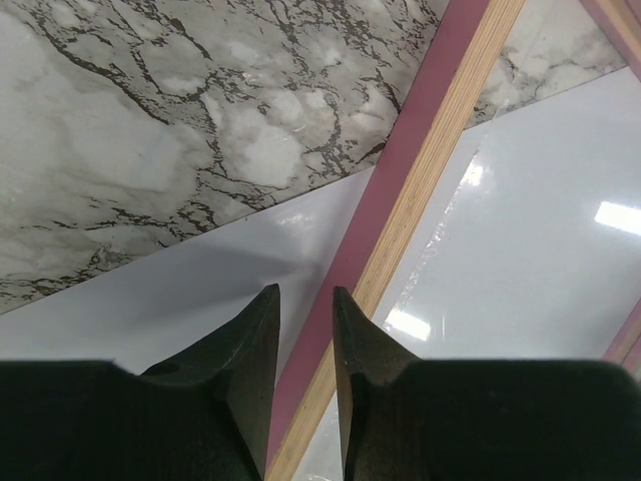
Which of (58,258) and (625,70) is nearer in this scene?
(58,258)

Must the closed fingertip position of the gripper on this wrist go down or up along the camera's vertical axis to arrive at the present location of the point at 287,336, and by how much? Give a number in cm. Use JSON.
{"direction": "down", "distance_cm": 2.1}

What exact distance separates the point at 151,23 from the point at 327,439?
204 millimetres

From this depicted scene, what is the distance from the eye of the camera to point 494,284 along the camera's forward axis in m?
0.228

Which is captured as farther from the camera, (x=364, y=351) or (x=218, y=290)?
(x=218, y=290)

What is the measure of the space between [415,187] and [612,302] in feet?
0.859

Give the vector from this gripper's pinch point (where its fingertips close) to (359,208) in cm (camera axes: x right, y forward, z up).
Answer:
(2.1, 1.2, 3.4)

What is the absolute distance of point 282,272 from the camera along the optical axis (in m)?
0.157

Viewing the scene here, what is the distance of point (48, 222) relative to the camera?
0.374ft

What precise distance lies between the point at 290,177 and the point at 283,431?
109 millimetres

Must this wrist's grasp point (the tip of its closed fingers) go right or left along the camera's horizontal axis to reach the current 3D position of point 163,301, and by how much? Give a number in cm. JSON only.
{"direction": "left", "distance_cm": 5.0}

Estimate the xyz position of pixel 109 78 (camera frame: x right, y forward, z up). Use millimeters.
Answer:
(-59, 107, 46)

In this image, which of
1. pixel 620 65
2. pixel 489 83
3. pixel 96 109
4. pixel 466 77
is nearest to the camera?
pixel 96 109

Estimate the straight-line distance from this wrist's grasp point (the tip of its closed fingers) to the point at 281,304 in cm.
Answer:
1.9

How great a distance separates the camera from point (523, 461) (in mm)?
29

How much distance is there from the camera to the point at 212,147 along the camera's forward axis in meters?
0.127

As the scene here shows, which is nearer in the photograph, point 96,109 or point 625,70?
point 96,109

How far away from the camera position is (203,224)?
0.445 ft

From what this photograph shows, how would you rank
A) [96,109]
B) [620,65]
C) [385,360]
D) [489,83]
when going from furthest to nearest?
[620,65] → [489,83] → [96,109] → [385,360]

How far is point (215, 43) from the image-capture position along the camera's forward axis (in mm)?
116

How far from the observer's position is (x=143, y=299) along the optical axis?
0.445 feet

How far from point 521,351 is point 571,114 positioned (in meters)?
0.161

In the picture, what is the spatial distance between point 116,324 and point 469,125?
162 mm

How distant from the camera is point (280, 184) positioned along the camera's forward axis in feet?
0.470

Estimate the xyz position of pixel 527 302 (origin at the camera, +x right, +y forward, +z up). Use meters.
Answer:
(0.132, 0.253, -0.037)

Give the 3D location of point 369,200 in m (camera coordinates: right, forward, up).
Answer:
(0.018, 0.158, 0.018)
